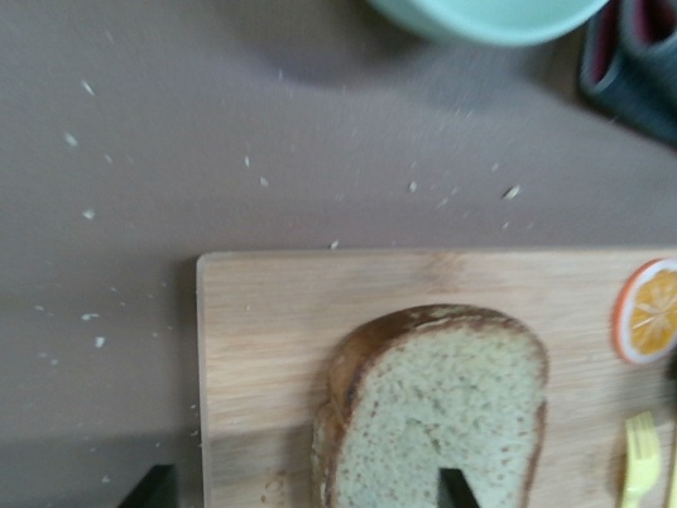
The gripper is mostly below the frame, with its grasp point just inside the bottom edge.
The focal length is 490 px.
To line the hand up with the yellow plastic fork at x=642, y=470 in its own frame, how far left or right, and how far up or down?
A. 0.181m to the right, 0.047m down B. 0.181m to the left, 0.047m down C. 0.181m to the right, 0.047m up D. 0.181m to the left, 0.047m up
A.
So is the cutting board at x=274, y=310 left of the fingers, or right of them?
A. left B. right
A.
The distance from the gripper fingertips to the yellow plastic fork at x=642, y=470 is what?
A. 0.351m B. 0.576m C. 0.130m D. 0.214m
D.
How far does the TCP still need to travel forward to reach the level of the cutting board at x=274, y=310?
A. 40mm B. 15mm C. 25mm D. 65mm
C.
